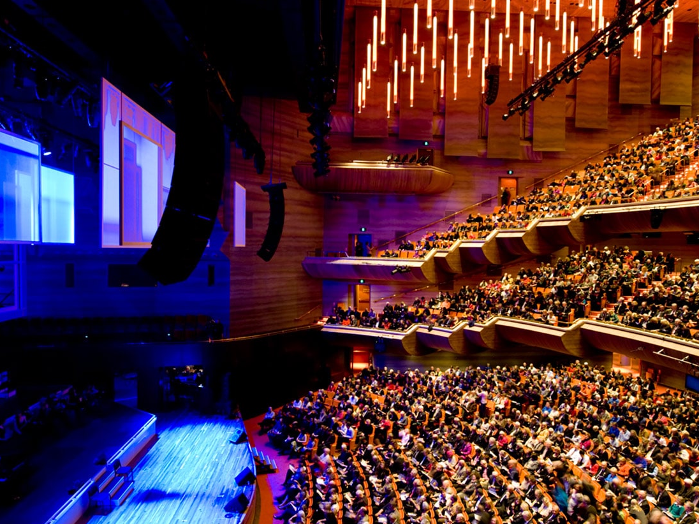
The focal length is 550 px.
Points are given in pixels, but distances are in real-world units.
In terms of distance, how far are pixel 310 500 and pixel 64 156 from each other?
7922 millimetres

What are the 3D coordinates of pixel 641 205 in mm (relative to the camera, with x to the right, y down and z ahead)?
(5842, -1127, 10922)

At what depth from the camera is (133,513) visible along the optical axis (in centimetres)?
738

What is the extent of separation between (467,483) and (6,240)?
654 centimetres

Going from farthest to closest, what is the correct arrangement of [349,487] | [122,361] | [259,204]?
[259,204]
[122,361]
[349,487]

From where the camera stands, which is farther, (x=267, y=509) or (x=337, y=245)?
(x=337, y=245)

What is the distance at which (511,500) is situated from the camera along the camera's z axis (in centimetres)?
687

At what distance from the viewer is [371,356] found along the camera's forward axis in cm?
1653

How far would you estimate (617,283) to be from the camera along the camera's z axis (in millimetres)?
11901

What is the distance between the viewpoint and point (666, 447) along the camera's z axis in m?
7.59

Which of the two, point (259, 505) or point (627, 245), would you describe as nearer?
point (259, 505)

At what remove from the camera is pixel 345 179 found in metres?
16.1

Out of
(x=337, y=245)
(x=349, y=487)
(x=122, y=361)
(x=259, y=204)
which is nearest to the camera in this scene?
(x=349, y=487)

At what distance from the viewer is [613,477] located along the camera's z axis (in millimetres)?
6911

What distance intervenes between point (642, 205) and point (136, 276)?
444 inches

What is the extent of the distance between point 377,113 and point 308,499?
12.2m

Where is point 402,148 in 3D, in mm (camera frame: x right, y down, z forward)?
(1680, -3556, 17302)

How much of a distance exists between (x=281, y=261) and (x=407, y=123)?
19.0ft

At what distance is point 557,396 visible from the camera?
33.2 ft

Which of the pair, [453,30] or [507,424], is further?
[453,30]

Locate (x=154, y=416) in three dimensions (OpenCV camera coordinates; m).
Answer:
(-3.84, 3.04, 10.84)

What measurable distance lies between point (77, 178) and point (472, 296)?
10.2 metres

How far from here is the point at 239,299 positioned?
14.0 m
